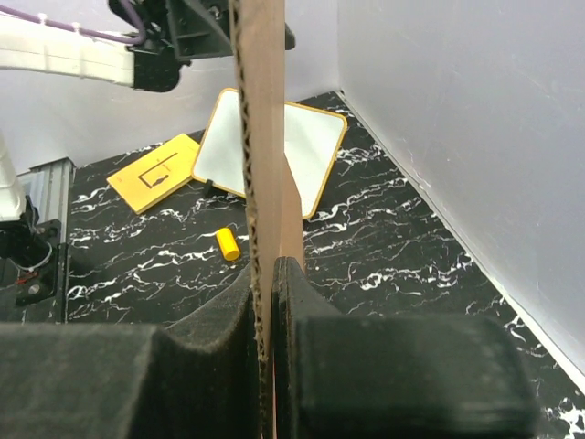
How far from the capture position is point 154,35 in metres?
0.479

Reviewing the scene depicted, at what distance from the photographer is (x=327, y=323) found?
3.9 cm

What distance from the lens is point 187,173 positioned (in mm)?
811

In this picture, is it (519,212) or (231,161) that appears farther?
(231,161)

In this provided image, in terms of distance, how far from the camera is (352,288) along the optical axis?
24.01 inches

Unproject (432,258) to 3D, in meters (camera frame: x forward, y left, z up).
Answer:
(0.632, -0.246, -0.063)

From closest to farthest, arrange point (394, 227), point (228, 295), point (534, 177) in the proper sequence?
point (228, 295)
point (534, 177)
point (394, 227)

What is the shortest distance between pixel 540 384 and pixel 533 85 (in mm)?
401

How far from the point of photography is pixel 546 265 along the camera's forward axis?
0.515m

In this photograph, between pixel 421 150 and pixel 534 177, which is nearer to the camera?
pixel 534 177

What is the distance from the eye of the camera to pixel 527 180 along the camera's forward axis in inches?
19.71

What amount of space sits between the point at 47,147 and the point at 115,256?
0.393 metres

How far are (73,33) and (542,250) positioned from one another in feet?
2.291

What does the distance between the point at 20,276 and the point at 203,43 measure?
600 mm

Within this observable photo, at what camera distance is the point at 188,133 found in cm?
96.5

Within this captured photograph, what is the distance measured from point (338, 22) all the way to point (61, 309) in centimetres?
87.0

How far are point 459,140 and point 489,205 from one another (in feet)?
0.395

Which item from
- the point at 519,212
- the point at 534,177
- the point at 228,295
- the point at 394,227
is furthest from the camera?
the point at 394,227

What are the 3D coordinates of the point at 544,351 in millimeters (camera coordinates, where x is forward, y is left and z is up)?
(517, -365, -187)

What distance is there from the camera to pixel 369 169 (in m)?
0.784

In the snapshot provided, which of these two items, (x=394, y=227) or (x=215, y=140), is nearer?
(x=394, y=227)

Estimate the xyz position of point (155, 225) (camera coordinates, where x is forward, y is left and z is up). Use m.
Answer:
(0.742, 0.284, -0.005)

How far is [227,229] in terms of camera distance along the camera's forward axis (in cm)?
68.4
